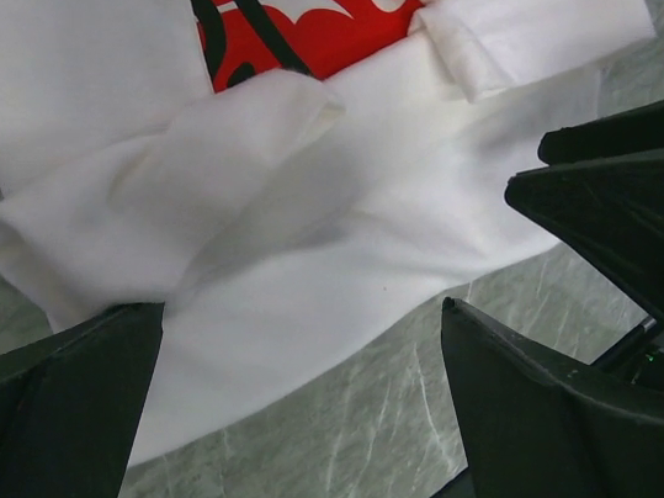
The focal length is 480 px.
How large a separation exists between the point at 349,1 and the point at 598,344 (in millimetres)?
382

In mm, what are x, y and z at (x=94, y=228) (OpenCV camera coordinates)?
(-66, -6, 132)

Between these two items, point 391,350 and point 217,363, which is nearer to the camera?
point 217,363

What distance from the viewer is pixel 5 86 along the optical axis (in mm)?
132

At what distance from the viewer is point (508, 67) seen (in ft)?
0.62

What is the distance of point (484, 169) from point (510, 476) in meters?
0.17

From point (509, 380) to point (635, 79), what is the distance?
1.020ft

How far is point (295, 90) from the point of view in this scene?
147 millimetres

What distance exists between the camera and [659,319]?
16.4 centimetres

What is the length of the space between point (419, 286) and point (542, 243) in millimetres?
79

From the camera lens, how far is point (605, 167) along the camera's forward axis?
0.16m

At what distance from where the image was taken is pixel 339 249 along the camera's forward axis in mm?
204

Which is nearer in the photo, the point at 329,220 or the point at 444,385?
the point at 329,220

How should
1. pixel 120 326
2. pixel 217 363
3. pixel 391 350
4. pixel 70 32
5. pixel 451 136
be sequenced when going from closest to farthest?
pixel 120 326, pixel 70 32, pixel 217 363, pixel 451 136, pixel 391 350

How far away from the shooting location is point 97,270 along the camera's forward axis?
0.431 feet

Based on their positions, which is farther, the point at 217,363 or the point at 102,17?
the point at 217,363

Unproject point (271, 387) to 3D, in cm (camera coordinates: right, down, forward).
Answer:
(-2.5, 5.8, 20.2)

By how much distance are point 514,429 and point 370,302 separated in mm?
131

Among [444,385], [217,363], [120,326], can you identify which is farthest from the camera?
[444,385]

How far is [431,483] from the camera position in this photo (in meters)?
0.35

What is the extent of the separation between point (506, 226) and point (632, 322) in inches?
11.88

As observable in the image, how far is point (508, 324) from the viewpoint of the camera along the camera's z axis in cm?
33.3

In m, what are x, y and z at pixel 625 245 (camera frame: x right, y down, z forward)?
(0.103, -0.001, 0.171)
